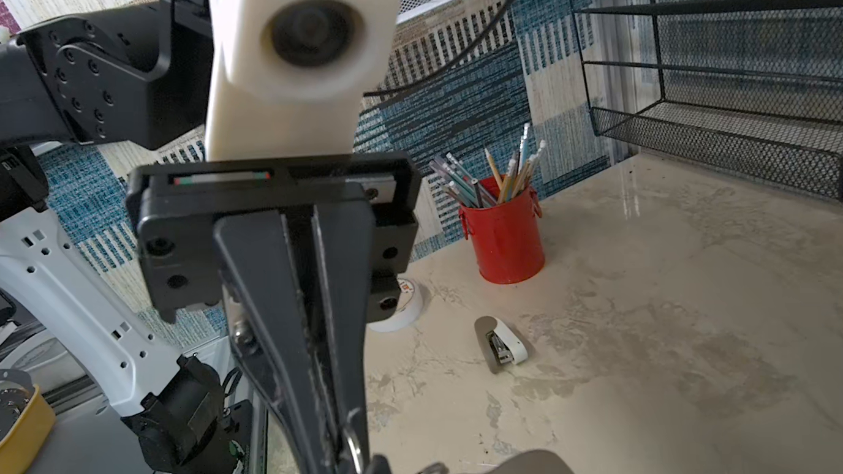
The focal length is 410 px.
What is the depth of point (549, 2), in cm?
67.0
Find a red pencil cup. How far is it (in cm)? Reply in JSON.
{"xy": [501, 229], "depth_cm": 53.6}
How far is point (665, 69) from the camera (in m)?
0.625
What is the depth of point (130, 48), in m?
0.215
